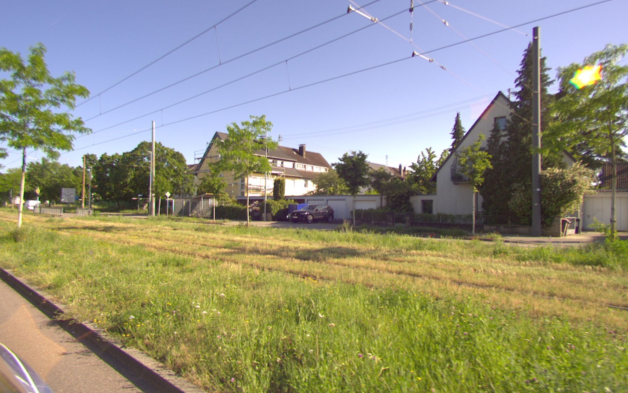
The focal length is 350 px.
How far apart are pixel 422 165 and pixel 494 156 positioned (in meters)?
21.6

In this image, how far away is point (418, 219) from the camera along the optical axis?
78.7 feet

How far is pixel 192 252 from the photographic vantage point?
407 inches

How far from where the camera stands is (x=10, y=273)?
23.6 ft

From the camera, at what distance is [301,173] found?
58215 millimetres

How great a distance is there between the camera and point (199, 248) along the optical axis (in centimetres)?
1141

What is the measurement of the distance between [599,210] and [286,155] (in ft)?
143

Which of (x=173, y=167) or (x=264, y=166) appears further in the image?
(x=173, y=167)

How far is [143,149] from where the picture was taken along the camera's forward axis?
61394mm

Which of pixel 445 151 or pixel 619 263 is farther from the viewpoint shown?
pixel 445 151

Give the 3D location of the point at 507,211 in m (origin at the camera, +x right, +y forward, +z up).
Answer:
(11.18, 20.68, -0.83)

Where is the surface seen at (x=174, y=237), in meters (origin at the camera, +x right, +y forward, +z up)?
(-6.26, 15.69, -1.78)

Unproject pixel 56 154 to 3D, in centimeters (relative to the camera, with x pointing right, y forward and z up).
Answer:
(-977, 1315, 156)

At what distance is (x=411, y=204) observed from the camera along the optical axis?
96.0 ft

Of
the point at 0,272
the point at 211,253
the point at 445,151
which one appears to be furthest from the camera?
the point at 445,151

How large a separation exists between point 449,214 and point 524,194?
7.93 meters

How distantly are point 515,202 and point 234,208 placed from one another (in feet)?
83.3

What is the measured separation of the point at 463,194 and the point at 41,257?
25.5 metres

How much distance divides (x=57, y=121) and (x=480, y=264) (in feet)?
42.9

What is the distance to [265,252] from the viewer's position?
33.6 feet

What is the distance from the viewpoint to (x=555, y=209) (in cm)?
1877

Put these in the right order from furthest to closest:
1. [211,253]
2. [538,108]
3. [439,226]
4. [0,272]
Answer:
1. [439,226]
2. [538,108]
3. [211,253]
4. [0,272]
